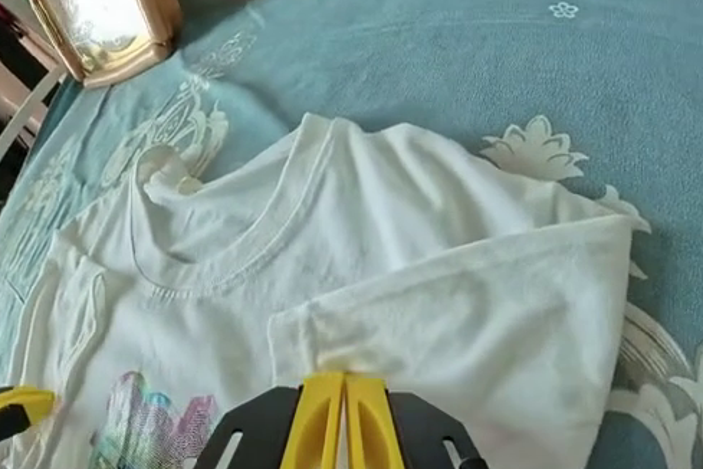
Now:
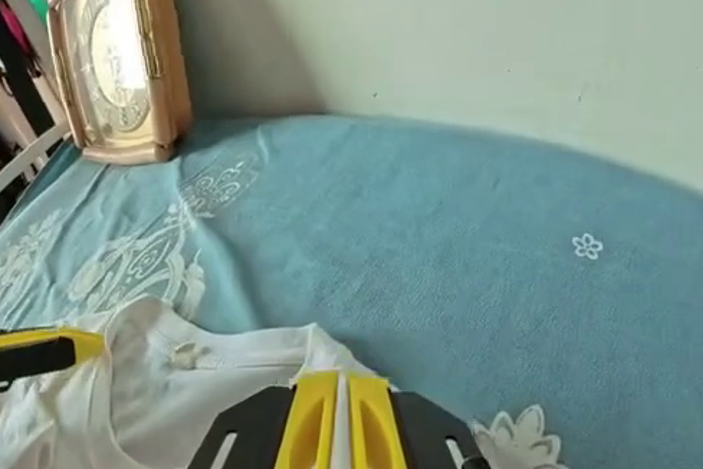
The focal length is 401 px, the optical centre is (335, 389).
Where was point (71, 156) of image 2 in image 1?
[72, 92]
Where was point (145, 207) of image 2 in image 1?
[157, 96]
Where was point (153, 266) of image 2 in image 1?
[177, 128]
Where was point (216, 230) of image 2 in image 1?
[229, 81]
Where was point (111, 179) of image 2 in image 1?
[118, 92]
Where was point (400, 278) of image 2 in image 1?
[401, 60]
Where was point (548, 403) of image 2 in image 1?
[551, 113]
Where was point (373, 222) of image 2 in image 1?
[369, 32]
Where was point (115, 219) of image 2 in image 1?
[132, 114]
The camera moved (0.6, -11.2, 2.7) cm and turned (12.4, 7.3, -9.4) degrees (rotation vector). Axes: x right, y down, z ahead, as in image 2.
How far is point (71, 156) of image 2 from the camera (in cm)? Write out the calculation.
In image 1: (72, 92)
Lens distortion: too large to triangulate
Depth by eye ~ 71.6 cm
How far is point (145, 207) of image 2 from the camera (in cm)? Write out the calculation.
In image 1: (157, 96)
Lens distortion: too large to triangulate
Depth by eye ~ 48.2 cm
